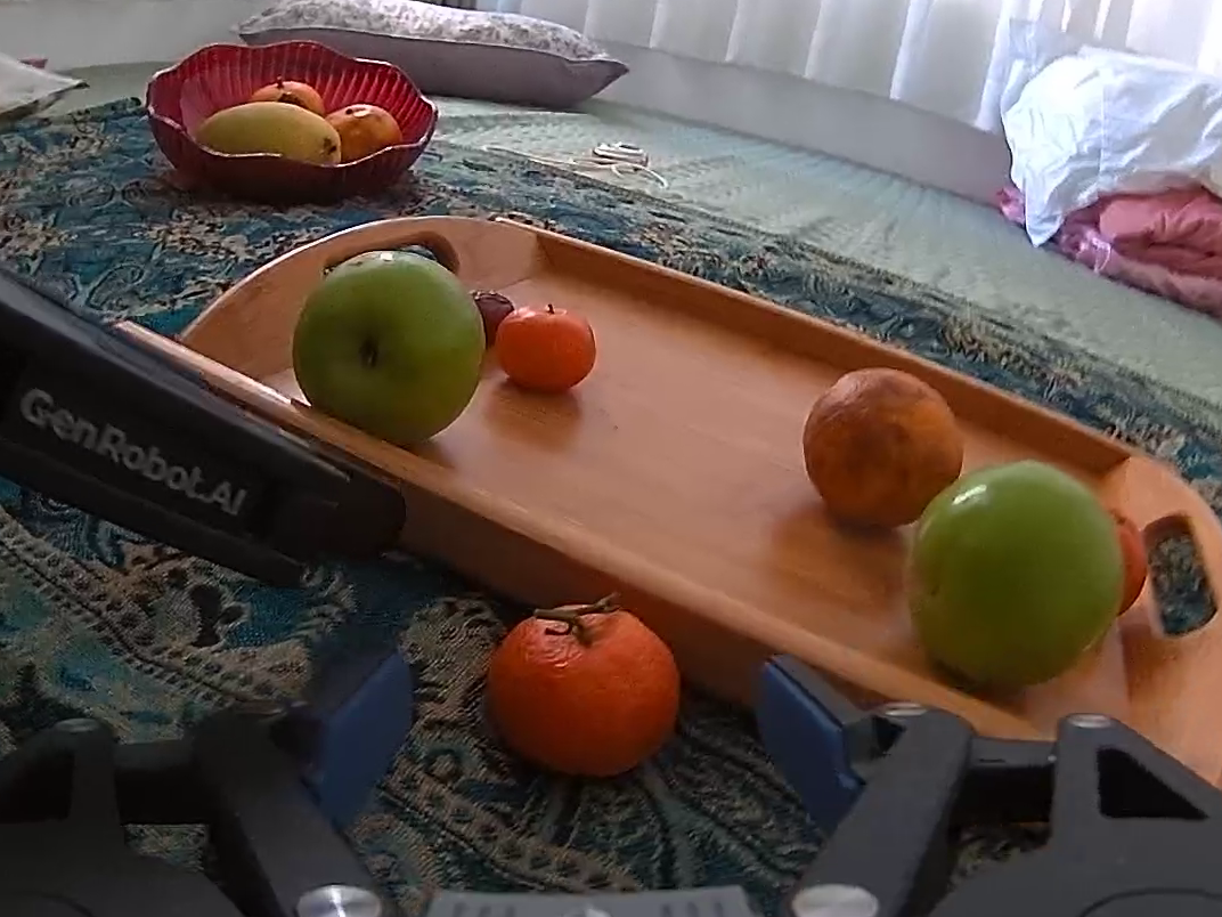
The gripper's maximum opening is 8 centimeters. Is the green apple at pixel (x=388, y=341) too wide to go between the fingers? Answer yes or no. No
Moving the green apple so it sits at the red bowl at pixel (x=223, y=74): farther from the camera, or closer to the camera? Farther
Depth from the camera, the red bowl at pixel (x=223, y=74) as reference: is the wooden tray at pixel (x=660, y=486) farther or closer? Closer
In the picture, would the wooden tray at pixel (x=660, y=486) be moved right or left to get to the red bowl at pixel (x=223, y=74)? Left
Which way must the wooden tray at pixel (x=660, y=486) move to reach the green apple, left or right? Left
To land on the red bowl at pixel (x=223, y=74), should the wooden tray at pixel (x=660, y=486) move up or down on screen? Up
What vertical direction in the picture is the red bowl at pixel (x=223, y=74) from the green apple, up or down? Up
